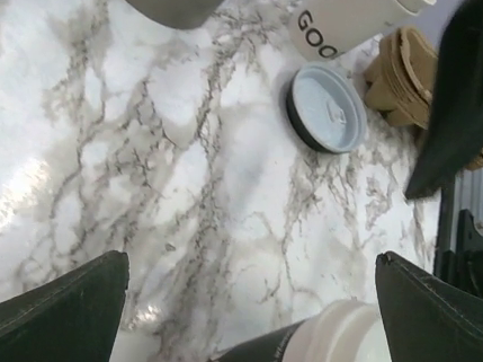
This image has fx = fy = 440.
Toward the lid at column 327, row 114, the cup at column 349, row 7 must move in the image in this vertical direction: down.
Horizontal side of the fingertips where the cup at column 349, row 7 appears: right
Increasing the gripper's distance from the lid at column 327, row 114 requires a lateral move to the left.
